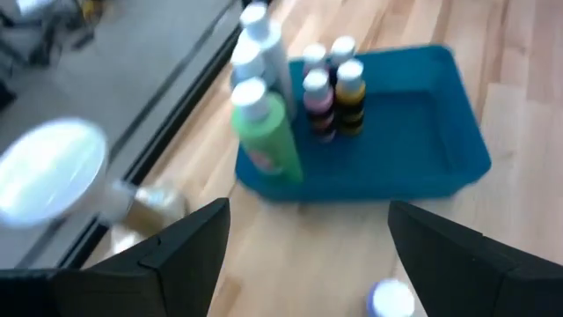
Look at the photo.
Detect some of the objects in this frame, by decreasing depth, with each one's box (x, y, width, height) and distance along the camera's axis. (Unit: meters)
teal plastic tray: [236, 46, 255, 156], 0.363 m
white round cap: [303, 43, 23, 27], 0.328 m
white bottle: [99, 181, 89, 57], 0.324 m
white round cap: [331, 36, 24, 30], 0.324 m
yellow bottle: [335, 59, 31, 77], 0.315 m
pink bottle: [303, 69, 33, 74], 0.310 m
white round cap: [303, 69, 26, 31], 0.305 m
white round cap: [337, 59, 27, 33], 0.302 m
white round cap: [99, 180, 37, 45], 0.285 m
white bottle: [239, 2, 57, 118], 0.280 m
white round cap: [240, 2, 29, 39], 0.279 m
white round cap: [230, 41, 35, 40], 0.248 m
green bottle: [231, 77, 72, 105], 0.240 m
white round cap: [230, 77, 40, 45], 0.225 m
white round cap: [0, 118, 108, 109], 0.216 m

